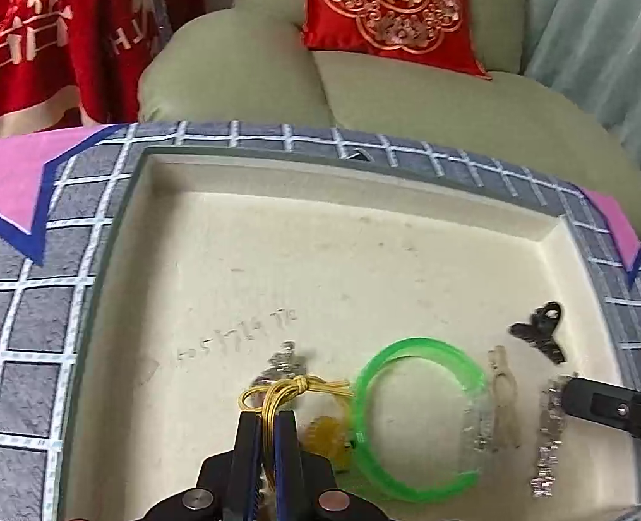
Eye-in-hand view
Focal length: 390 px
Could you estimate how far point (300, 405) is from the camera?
roughly 16 centimeters
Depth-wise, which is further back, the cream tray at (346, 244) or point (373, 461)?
the cream tray at (346, 244)
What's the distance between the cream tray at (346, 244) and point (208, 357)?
roughly 10 centimeters
